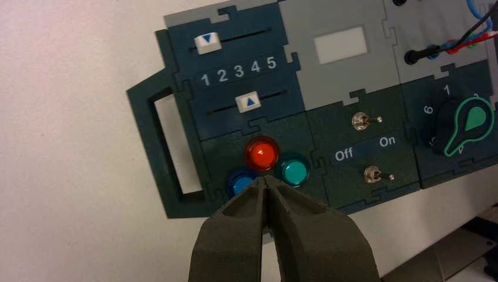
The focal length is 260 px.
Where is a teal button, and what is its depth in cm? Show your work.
Pixel: (293, 171)
Endpoints: (284, 167), (307, 178)
Size in the image = √((307 − 284)² + (178 − 167)²) = 25 px
Physical size ≈ 2.3 cm
Distance from the camera = focal length × physical size ÷ size in the image = 260 × 2.3 ÷ 25 = 23.9 cm
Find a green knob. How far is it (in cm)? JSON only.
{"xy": [467, 126], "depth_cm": 23.3}
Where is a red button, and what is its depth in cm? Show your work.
Pixel: (262, 154)
Endpoints: (249, 141), (274, 166)
Size in the image = √((274 − 249)² + (166 − 141)²) = 35 px
Physical size ≈ 3.2 cm
Distance from the camera = focal length × physical size ÷ size in the image = 260 × 3.2 ÷ 35 = 23.8 cm
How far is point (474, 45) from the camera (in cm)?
24.8
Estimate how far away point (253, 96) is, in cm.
21.0
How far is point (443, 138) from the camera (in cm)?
23.8
